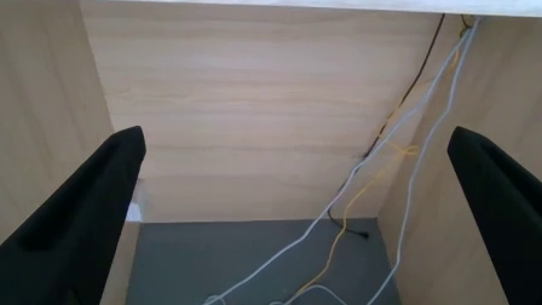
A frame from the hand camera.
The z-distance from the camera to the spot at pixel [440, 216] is 86.7 cm.
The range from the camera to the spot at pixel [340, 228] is 116.1 cm.
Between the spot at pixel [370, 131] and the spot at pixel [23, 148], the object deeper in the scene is the spot at pixel [370, 131].
